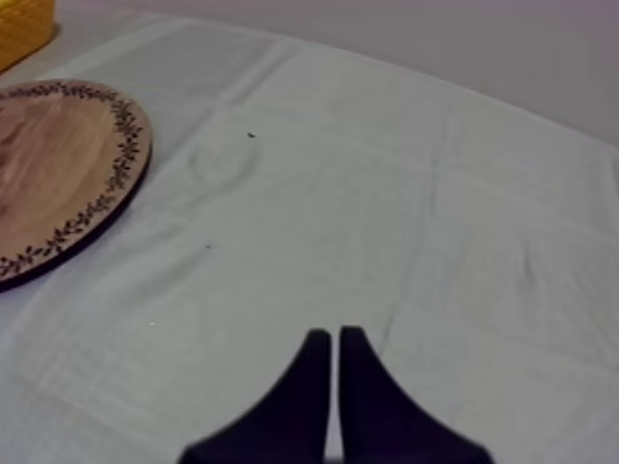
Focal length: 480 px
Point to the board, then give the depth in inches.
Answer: (11,173), 13.6 inches
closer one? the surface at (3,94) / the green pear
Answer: Green pear not found.
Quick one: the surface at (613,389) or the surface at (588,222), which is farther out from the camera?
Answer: surface at (588,222)
